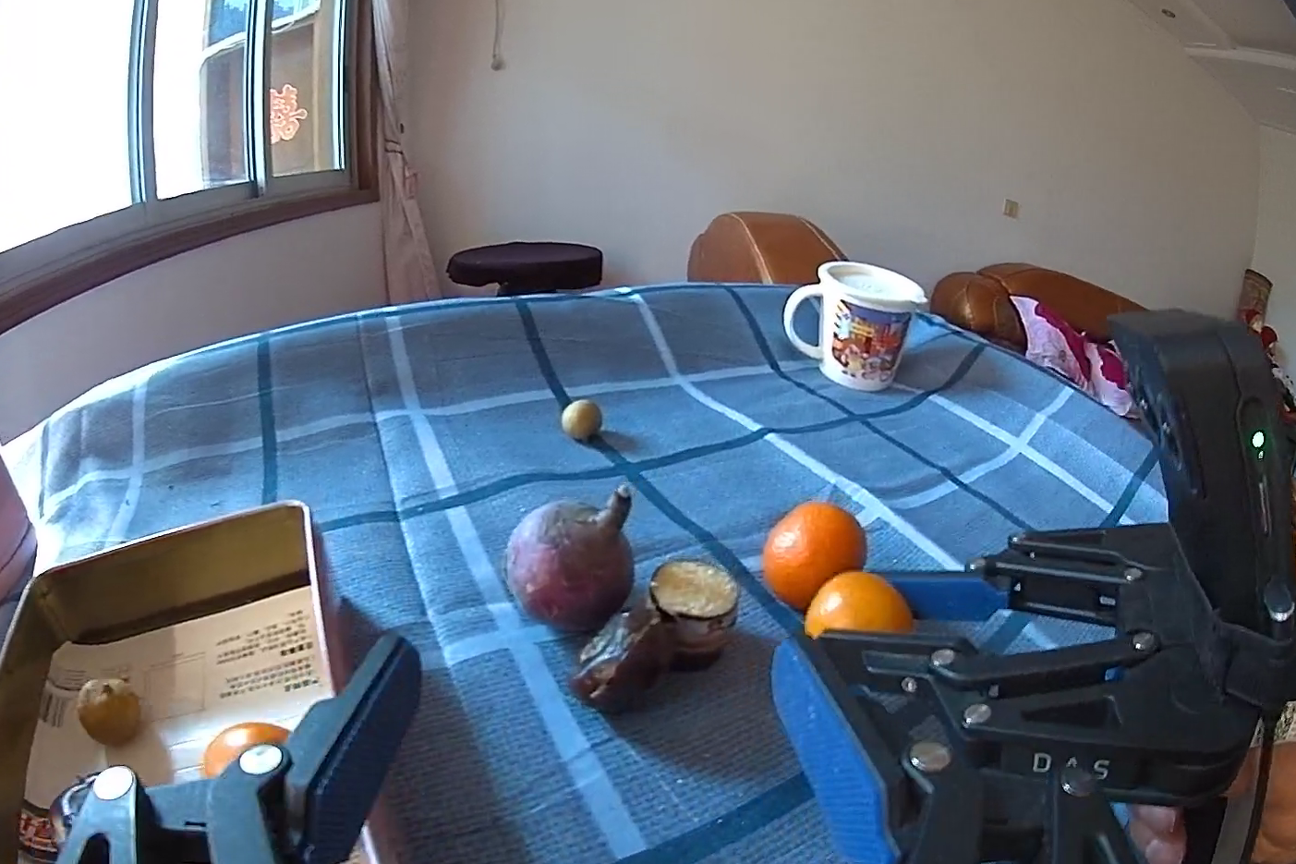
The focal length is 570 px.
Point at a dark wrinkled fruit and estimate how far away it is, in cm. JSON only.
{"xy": [629, 652], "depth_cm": 17.3}
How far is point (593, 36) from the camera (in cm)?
184.0
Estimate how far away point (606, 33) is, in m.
1.827
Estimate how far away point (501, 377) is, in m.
0.403
